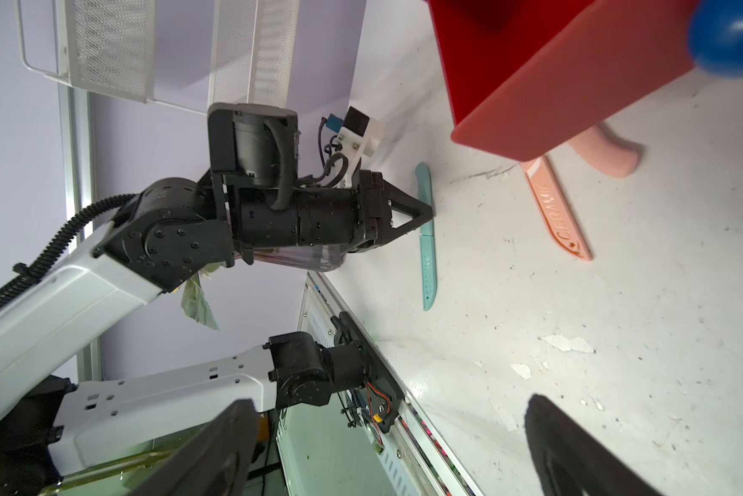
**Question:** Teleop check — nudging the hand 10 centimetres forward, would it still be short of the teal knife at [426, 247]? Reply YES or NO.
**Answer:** YES.

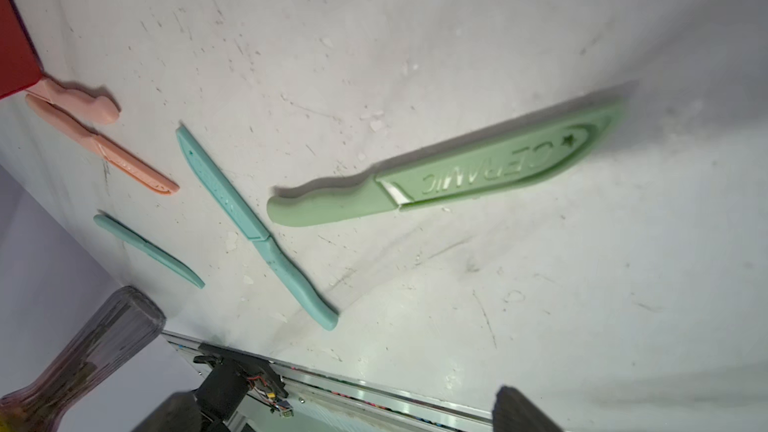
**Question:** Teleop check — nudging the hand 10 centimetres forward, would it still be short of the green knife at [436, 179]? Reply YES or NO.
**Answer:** NO.

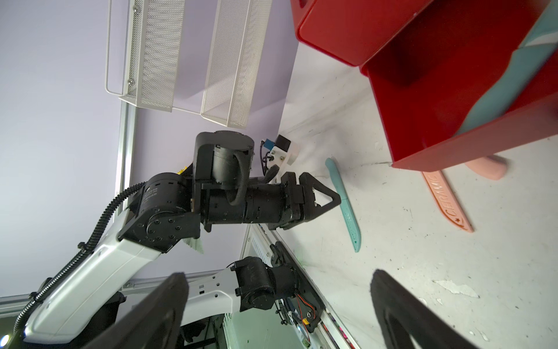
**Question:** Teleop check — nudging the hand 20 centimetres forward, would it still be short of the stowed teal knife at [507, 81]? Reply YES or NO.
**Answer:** NO.

